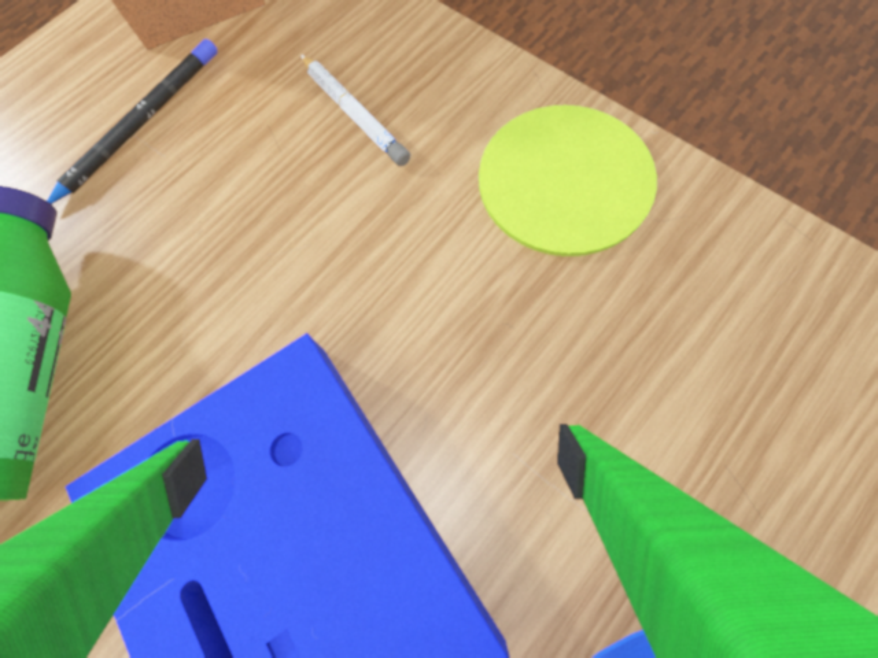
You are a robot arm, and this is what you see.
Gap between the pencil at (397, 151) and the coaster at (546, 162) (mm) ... 37
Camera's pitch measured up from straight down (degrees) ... 19
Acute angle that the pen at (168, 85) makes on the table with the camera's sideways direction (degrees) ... 55
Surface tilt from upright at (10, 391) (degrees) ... 14
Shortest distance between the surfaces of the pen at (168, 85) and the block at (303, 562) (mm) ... 153
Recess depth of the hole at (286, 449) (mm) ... 6
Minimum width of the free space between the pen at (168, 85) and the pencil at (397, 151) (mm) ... 52
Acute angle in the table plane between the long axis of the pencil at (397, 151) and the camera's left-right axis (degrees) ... 51
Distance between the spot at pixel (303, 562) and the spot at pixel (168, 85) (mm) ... 265
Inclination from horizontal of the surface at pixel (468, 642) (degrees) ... 0
